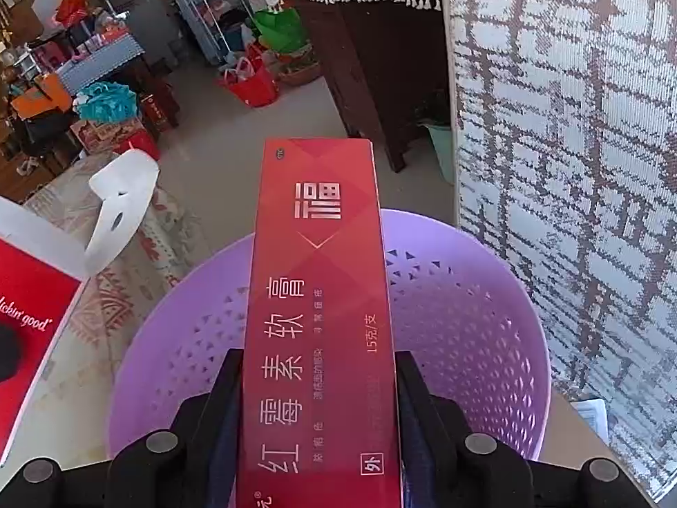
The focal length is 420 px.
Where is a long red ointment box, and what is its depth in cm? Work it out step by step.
Pixel: (317, 292)
Opposite edges: (244, 346), (393, 346)
Size in pixels = 393 - 244 = 149 px
Actual size ≈ 4.0 cm
Depth = focal length * actual size / size in pixels = 420 * 4.0 / 149 = 11.3 cm
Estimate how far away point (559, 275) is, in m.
0.379
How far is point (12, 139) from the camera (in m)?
2.664
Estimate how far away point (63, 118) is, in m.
2.362
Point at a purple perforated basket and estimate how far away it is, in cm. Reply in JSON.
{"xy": [476, 327], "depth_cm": 23.4}
